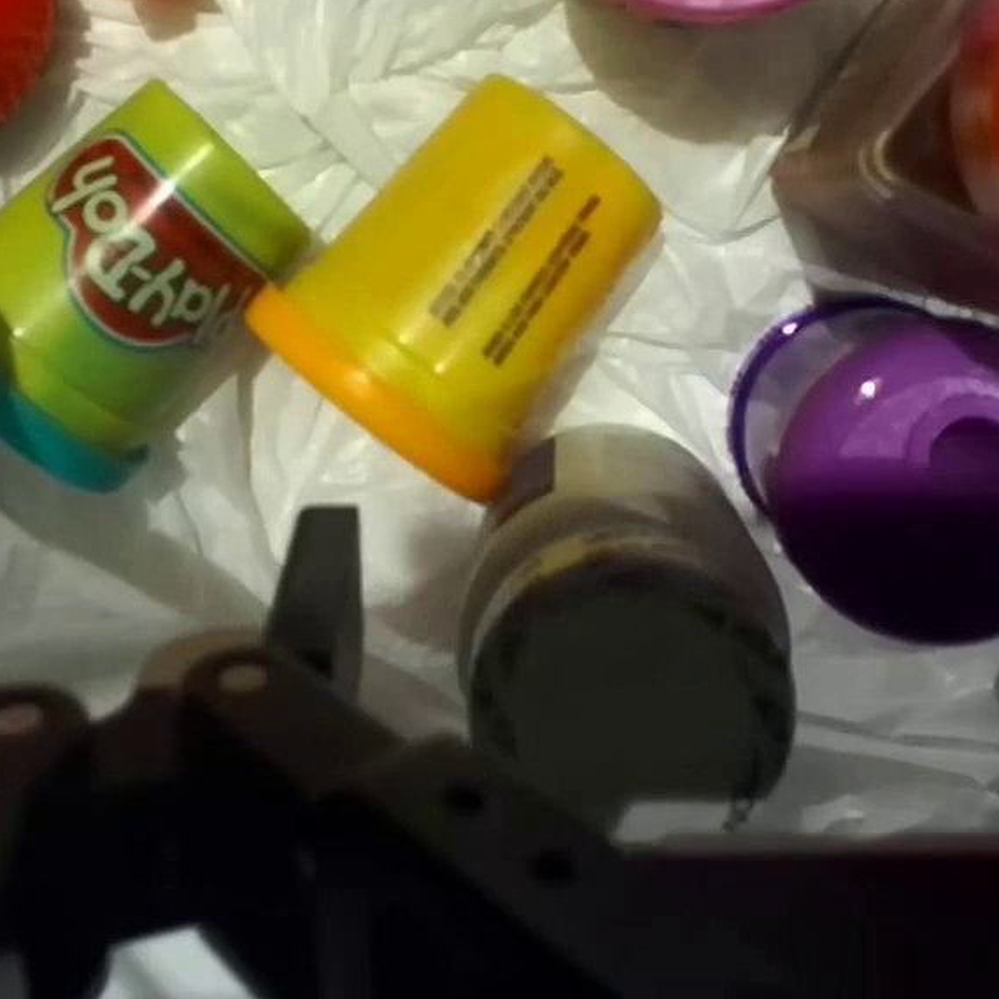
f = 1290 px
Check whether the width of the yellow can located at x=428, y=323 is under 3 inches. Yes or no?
yes
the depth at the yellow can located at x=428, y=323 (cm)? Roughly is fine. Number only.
19
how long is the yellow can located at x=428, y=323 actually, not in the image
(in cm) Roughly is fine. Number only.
6
